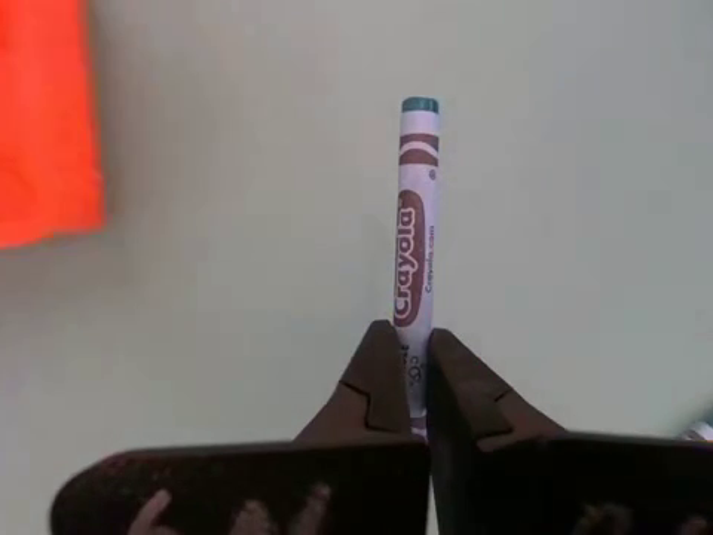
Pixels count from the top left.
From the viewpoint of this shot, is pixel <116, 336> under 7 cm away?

nope

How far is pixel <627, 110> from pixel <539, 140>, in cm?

approximately 3.7 cm

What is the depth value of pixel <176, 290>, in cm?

approximately 16.7 cm

